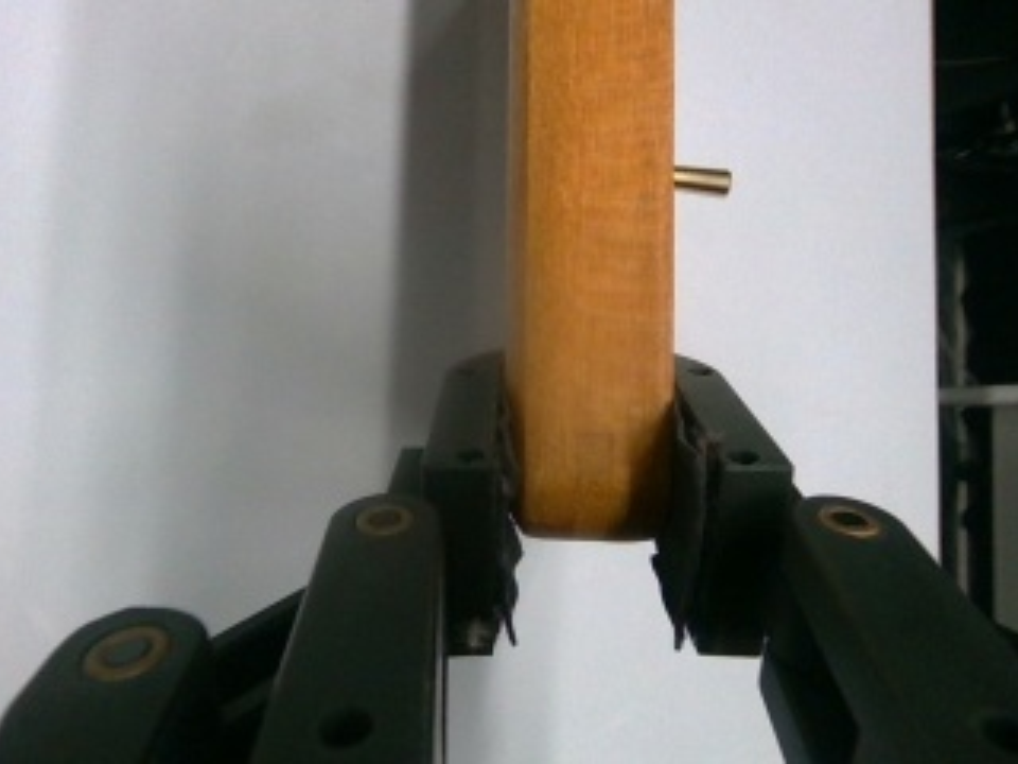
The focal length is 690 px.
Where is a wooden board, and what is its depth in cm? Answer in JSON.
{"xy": [590, 62], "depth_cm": 9.1}
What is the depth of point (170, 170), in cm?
15.0
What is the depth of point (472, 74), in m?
0.201
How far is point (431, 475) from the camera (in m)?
0.077
